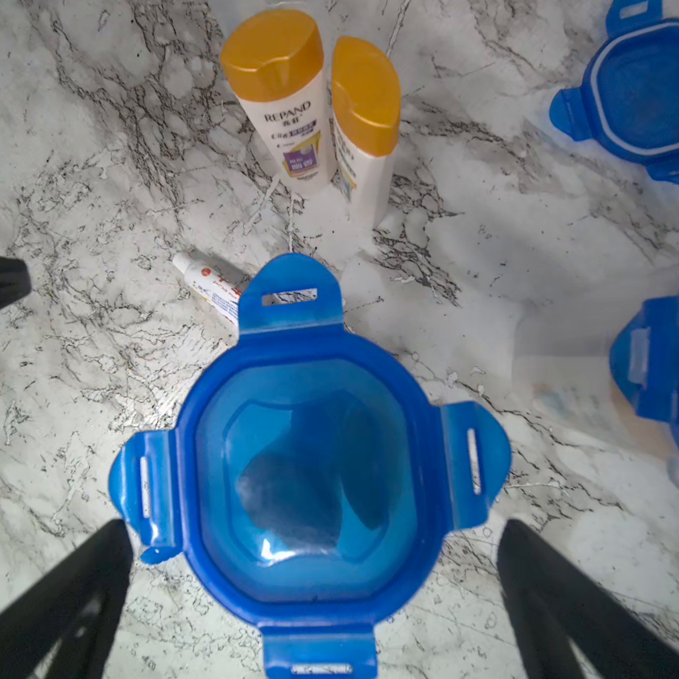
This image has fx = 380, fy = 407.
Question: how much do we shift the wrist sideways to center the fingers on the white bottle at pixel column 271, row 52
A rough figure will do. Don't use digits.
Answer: Two centimetres left

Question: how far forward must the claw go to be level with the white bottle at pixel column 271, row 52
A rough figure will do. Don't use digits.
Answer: Twelve centimetres

